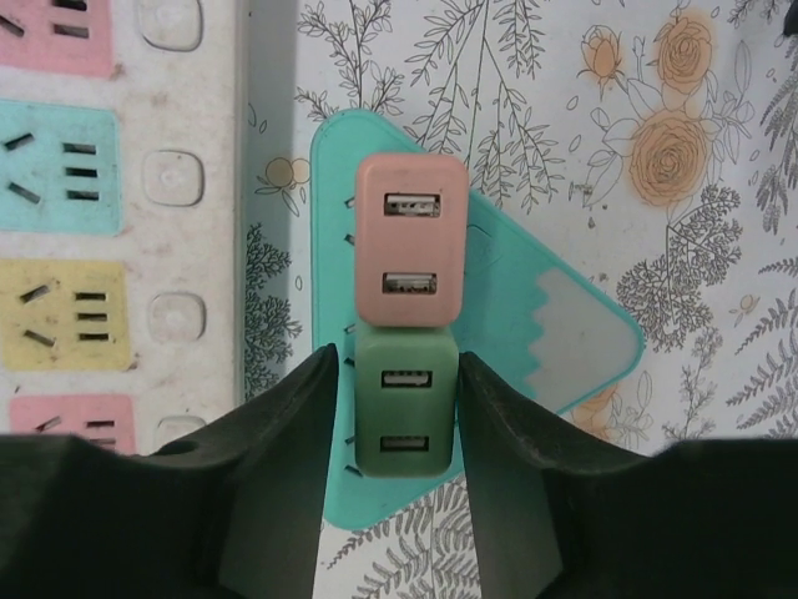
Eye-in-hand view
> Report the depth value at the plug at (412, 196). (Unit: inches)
About 4.3 inches
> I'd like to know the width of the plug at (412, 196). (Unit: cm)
About 2.5 centimeters
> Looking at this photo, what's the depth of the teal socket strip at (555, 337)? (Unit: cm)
About 16.8 centimeters
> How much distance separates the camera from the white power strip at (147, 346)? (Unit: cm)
About 15.1 centimeters
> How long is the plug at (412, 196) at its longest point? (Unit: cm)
About 3.9 centimeters
